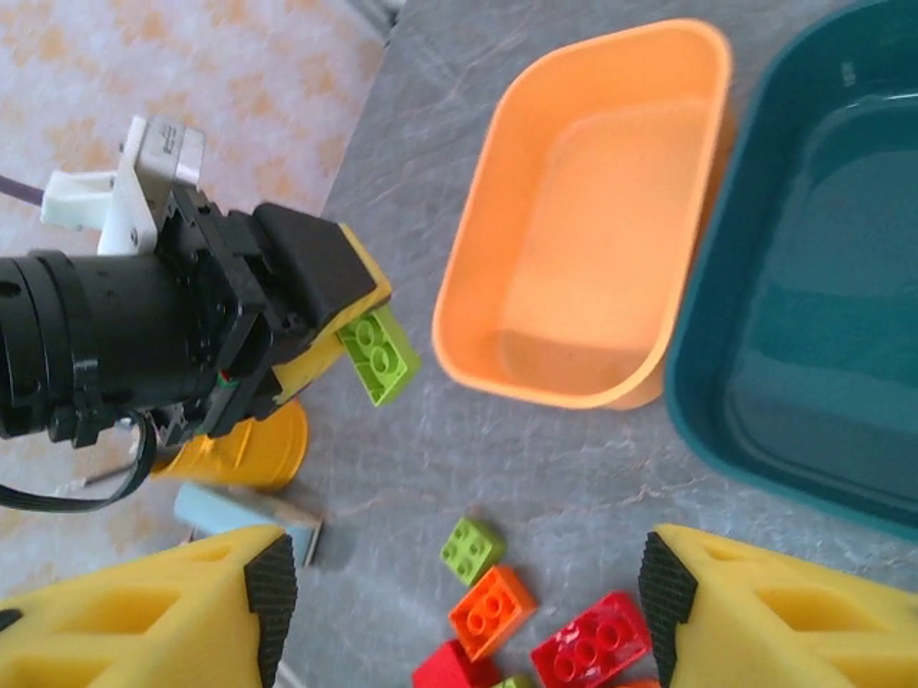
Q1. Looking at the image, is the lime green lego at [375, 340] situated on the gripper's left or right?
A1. left

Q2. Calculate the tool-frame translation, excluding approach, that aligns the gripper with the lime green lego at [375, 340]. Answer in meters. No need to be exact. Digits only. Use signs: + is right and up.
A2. (-0.04, -0.04)

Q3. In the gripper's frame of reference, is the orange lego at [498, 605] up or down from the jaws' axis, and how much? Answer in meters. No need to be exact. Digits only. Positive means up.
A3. -0.23

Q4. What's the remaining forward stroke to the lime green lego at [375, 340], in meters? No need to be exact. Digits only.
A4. 0.17

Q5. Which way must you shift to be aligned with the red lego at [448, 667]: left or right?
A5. left

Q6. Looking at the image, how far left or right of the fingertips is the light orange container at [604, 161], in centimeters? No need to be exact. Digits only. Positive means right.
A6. 10

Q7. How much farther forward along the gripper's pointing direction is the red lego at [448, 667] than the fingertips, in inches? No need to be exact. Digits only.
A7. 6

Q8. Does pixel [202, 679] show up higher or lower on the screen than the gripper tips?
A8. lower

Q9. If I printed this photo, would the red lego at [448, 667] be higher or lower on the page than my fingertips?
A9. lower

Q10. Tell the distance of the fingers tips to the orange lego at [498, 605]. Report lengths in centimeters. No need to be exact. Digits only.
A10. 29

